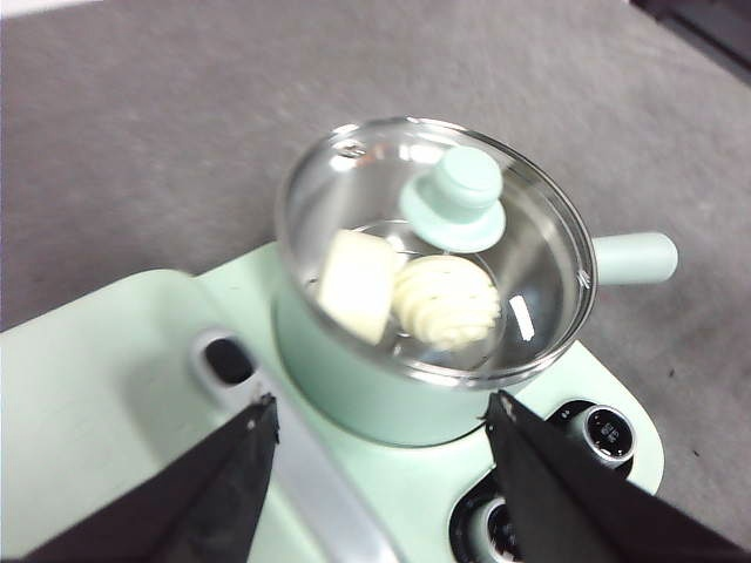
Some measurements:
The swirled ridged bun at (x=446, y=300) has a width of six centimetres.
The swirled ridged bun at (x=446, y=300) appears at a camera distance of twenty-seven centimetres.
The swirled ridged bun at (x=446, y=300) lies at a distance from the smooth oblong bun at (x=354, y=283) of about five centimetres.
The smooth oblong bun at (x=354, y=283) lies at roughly twenty-six centimetres from the camera.
